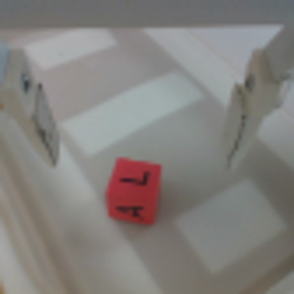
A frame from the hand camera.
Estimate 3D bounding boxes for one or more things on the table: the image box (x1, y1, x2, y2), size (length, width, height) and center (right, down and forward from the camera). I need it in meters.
- red letter cube: [105, 158, 161, 224]; [0.037, 0.036, 0.037]; [-0.008, 0.035, 0.281] m

